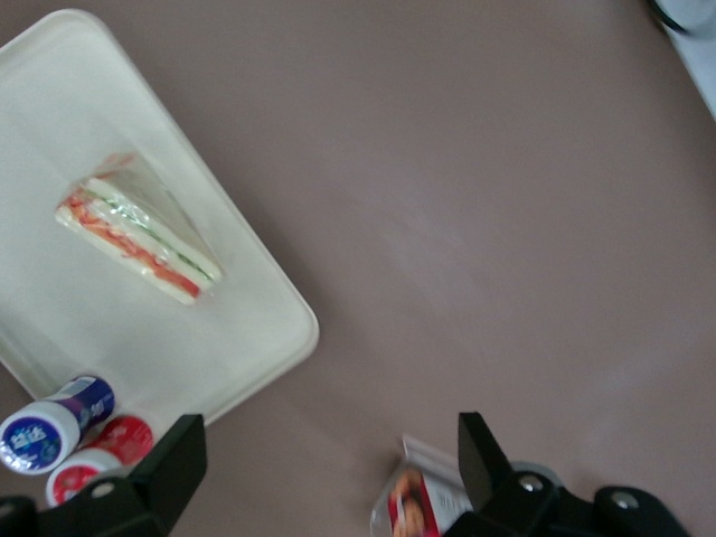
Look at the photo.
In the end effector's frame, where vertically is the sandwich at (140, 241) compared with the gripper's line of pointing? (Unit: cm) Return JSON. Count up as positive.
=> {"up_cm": 5}
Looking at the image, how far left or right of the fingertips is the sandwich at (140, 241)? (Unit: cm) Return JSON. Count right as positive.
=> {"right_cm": -17}
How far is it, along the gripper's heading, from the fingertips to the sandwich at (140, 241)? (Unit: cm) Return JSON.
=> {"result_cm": 20}
